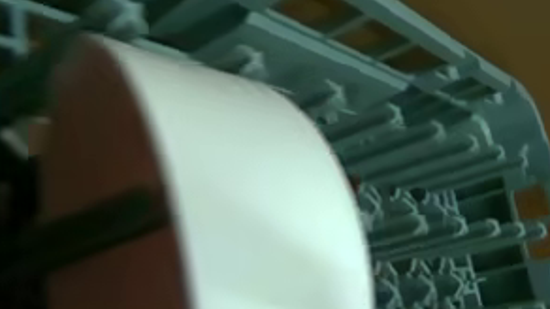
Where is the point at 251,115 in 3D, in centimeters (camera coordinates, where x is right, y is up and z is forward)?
(-0.5, 0.8, 13.6)

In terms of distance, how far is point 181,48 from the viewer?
0.27 meters

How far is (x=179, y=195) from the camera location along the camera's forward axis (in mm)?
108

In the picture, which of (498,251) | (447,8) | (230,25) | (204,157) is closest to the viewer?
(204,157)

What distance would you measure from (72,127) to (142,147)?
0.03m

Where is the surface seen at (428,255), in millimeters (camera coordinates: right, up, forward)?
(102, -67, 405)

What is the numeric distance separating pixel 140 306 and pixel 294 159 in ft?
0.15

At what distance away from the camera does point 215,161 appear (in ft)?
0.38

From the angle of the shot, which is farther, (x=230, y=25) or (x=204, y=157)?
(x=230, y=25)

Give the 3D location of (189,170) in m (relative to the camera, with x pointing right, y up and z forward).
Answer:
(-0.016, -0.003, 0.112)

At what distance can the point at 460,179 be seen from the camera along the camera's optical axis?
46.4 cm

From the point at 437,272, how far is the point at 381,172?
7.7 centimetres

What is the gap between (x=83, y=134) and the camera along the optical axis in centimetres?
13.0

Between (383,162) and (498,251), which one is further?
(498,251)

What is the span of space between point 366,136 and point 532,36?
0.16m

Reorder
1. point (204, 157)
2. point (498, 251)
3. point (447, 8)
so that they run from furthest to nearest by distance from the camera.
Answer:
point (498, 251) → point (447, 8) → point (204, 157)

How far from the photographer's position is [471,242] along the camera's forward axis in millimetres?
436

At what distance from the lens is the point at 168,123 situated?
0.379 ft

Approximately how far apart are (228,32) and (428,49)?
13.2cm

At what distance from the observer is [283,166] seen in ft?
0.43

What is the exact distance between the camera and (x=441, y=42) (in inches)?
13.17

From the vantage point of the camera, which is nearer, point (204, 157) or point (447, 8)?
point (204, 157)
